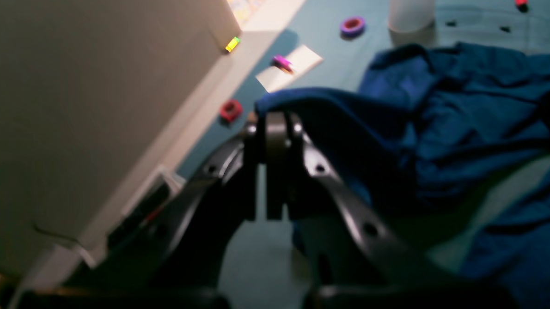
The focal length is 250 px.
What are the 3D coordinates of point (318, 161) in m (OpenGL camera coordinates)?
(0.015, -0.003, -0.086)

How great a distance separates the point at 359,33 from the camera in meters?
0.54

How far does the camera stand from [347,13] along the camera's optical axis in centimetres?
59.8

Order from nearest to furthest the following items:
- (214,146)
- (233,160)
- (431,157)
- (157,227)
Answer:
(157,227), (233,160), (431,157), (214,146)

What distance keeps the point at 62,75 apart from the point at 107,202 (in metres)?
0.27

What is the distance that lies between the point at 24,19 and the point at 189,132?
0.32 meters

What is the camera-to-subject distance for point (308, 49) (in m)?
0.58

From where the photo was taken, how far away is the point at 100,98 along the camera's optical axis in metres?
0.49

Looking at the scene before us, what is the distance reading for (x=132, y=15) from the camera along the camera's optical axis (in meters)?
0.49

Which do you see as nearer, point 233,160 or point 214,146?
point 233,160

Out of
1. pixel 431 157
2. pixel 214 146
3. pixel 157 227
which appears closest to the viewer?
pixel 157 227

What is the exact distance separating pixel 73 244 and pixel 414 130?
0.66 m

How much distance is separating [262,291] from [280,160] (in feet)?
0.96

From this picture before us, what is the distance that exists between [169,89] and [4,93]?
0.28 m

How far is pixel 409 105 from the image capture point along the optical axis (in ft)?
1.17

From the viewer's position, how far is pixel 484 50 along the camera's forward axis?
39.1 centimetres

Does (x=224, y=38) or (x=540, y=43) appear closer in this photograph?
(x=540, y=43)

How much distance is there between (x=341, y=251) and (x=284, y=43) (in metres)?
0.64

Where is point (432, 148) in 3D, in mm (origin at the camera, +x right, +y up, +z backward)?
(206, 8, -329)

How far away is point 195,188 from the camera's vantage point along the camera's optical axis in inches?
2.91

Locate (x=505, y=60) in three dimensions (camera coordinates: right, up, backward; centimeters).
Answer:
(34.3, 14.0, -37.0)

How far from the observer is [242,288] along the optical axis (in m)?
0.34

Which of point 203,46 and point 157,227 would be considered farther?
point 203,46
